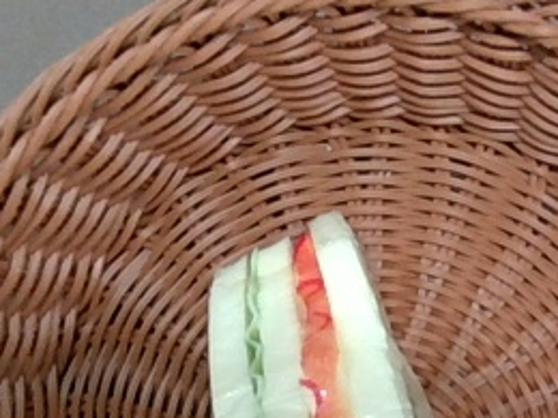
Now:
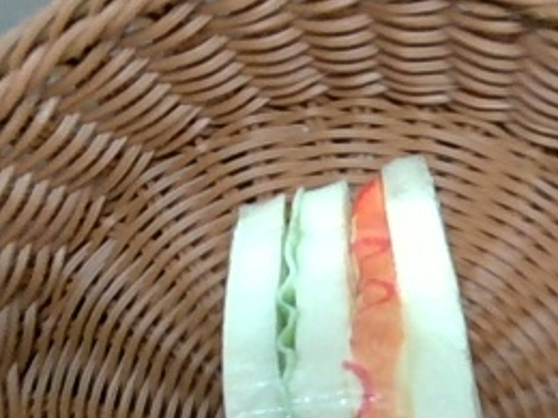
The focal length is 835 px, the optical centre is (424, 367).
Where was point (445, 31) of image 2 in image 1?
[460, 59]
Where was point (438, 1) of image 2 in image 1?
[454, 32]
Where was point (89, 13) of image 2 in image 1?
[136, 43]
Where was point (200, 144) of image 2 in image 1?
[230, 162]
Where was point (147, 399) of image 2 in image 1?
[179, 399]
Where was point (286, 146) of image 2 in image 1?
[311, 164]
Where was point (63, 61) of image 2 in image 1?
[112, 85]
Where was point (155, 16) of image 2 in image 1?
[196, 44]
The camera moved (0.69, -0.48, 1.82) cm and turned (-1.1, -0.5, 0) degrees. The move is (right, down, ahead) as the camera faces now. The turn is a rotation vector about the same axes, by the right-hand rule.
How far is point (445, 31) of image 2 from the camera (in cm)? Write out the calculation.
In image 1: (460, 59)
Lens distortion: small
Without the rotation = (460, 59) rotated by (1.1, 0.5, 0) degrees = (468, 41)
Shift in x = 468 - 445 = 23 px
Pixels from centre = 468 - 424 = 44 px
Depth = (focal length * move right - pixels from centre * move ahead) / shift = (835 * 0.69 - 44 * 1.82) / 23 = (576.15 - 80.08) / 23 = 496.07 / 23 = 21.6 cm
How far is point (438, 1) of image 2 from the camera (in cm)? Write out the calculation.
In image 1: (454, 32)
Lens distortion: small
Without the rotation = (454, 32) rotated by (1.1, 0.5, 0) degrees = (462, 13)
Shift in x = 462 - 438 = 24 px
Pixels from centre = 462 - 424 = 38 px
Depth = (focal length * move right - pixels from centre * move ahead) / shift = (835 * 0.69 - 38 * 1.82) / 24 = (576.15 - 69.16) / 24 = 506.99 / 24 = 21.1 cm
